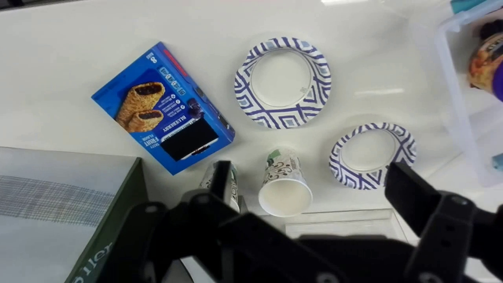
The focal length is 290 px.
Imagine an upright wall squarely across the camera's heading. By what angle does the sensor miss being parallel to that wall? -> 56 deg
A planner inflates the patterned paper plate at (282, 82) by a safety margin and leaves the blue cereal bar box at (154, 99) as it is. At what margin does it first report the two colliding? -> 36 mm
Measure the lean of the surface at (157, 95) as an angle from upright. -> 88 deg
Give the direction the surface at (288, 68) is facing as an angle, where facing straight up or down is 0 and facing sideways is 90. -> 1 deg
